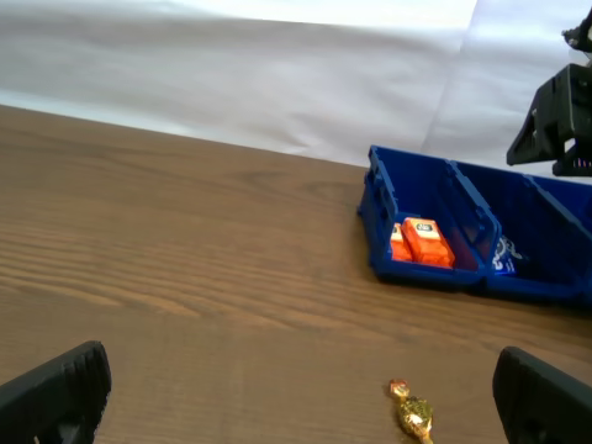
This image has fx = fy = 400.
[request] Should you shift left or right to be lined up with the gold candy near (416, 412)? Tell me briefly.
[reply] right
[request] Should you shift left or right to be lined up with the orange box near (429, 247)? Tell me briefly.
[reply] right
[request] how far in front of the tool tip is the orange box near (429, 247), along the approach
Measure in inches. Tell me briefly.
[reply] 11.2 inches from the fingertips.
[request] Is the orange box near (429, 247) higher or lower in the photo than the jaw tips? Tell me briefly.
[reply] In the photo, the orange box near (429, 247) appears higher than the jaw tips.
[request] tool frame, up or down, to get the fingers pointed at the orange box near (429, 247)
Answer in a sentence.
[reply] The gripper should go down.
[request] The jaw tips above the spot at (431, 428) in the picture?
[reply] Yes.
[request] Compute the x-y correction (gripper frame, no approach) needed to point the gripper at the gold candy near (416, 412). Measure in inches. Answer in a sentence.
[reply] It's 2.9 inches to the right and 6.1 inches down in the gripper's frame.
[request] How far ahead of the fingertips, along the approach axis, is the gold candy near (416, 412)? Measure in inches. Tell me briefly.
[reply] 4.5 inches more.
